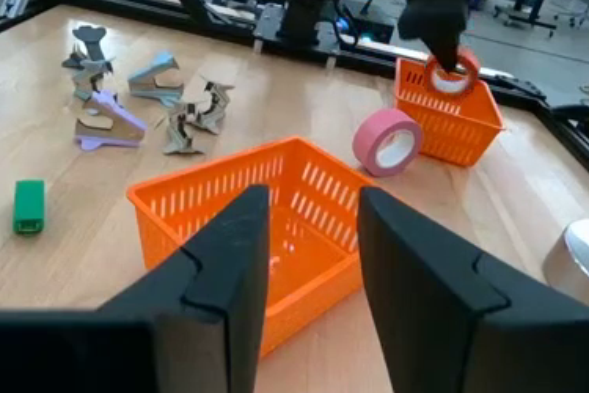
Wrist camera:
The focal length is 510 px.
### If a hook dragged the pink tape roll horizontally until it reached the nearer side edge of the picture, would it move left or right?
right

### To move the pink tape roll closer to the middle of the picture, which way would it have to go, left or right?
left

